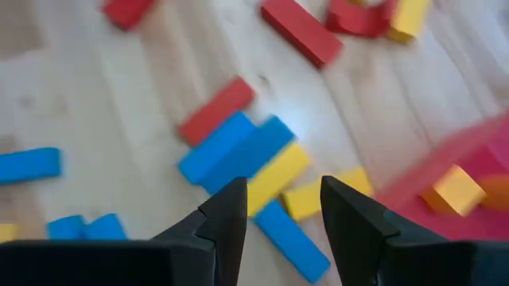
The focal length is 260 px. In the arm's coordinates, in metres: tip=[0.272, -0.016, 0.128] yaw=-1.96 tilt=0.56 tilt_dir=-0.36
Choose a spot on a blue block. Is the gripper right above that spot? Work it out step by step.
Blue block: pixel (276, 225)
Where the gripper would land: (272, 193)
Gap right in the picture ~ 0.002 m
Gap up in the picture ~ -0.027 m
Picture right, in the arm's axes = (cos(yaw), sin(yaw)) = (cos(-1.96), sin(-1.96)) = (-0.379, -0.925)
Picture up, in the arm's axes = (-sin(yaw), cos(yaw)) = (0.925, -0.379)
Move = gap right * picture right + gap up * picture up = 0.002 * (-0.379, -0.925) + (-0.027) * (0.925, -0.379) = (-0.026, 0.008) m
Target = tip + move = (0.272, -0.016) + (-0.026, 0.008) = (0.246, -0.008) m
Length of the move = sqrt((-0.026)**2 + 0.008**2) = 0.027 m
Lined up (within 0.02 m)? 0.027 >= 0.02, so no
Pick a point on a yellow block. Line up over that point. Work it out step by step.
Yellow block: pixel (283, 169)
Where the gripper would land: (272, 193)
Gap right in the picture ~ 0.010 m
Gap up in the picture ~ 0.020 m
Picture right, in the arm's axes = (cos(yaw), sin(yaw)) = (cos(-1.96), sin(-1.96)) = (-0.379, -0.925)
Picture up, in the arm's axes = (-sin(yaw), cos(yaw)) = (0.925, -0.379)
Move = gap right * picture right + gap up * picture up = 0.010 * (-0.379, -0.925) + 0.020 * (0.925, -0.379) = (0.015, -0.017) m
Target = tip + move = (0.272, -0.016) + (0.015, -0.017) = (0.287, -0.033) m
Length of the move = sqrt(0.015**2 + (-0.017)**2) = 0.023 m
Already lined up (within 0.02 m)? 0.023 >= 0.02, so no
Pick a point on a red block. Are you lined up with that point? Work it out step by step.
Red block: pixel (294, 23)
Where the gripper would land: (272, 193)
Gap right in the picture ~ 0.022 m
Gap up in the picture ~ 0.162 m
Picture right, in the arm's axes = (cos(yaw), sin(yaw)) = (cos(-1.96), sin(-1.96)) = (-0.379, -0.925)
Picture up, in the arm's axes = (-sin(yaw), cos(yaw)) = (0.925, -0.379)
Move = gap right * picture right + gap up * picture up = 0.022 * (-0.379, -0.925) + 0.162 * (0.925, -0.379) = (0.142, -0.082) m
Target = tip + move = (0.272, -0.016) + (0.142, -0.082) = (0.414, -0.098) m
Length of the move = sqrt(0.142**2 + (-0.082)**2) = 0.164 m
Lined up (within 0.02 m)? 0.164 >= 0.02, so no
